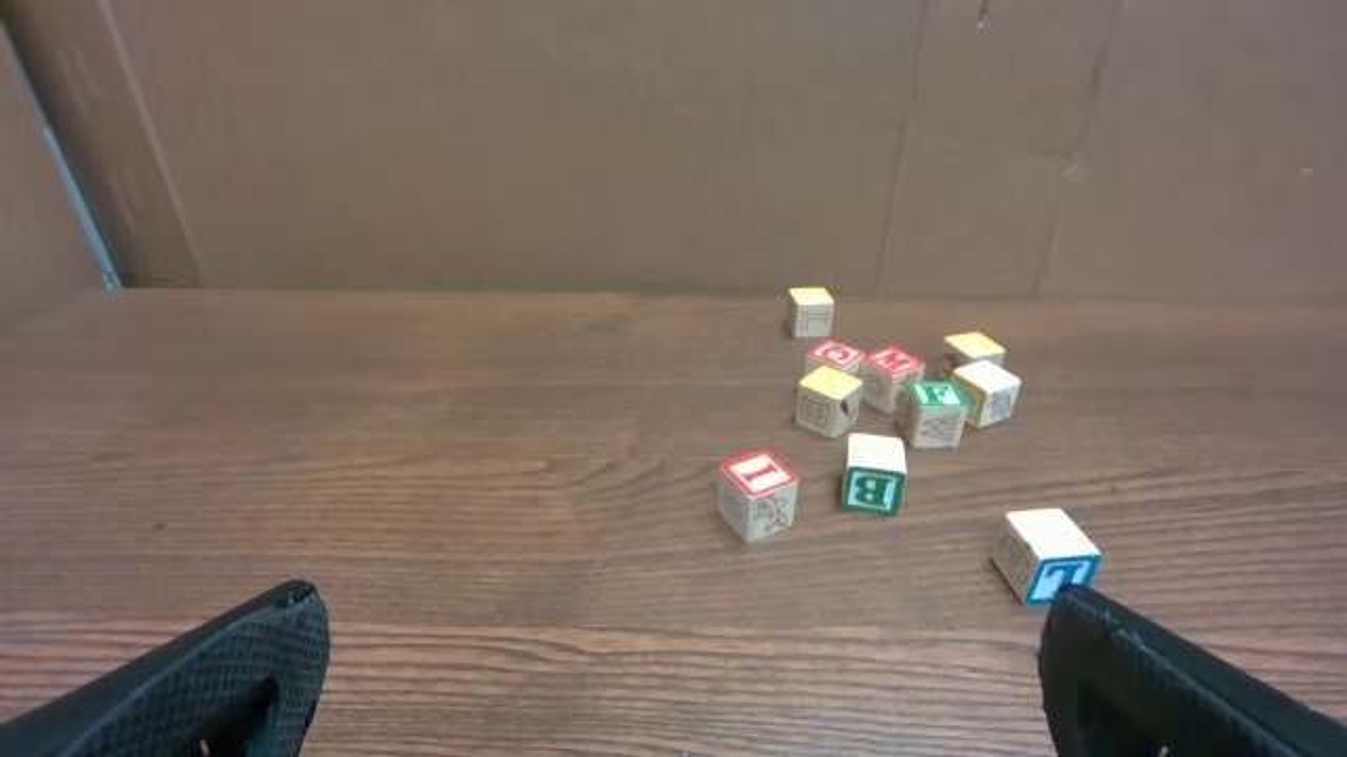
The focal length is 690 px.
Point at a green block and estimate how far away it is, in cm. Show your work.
Pixel: (872, 486)
Opposite edges: (845, 487), (902, 494)
Size in pixels = √((902 − 845)² + (494 − 487)²) = 57 px
Actual size ≈ 2.9 cm
Depth = focal length × actual size / size in pixels = 690 × 2.9 / 57 = 35.1 cm
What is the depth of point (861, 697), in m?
0.272
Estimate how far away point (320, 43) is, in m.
0.544
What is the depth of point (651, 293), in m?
0.624
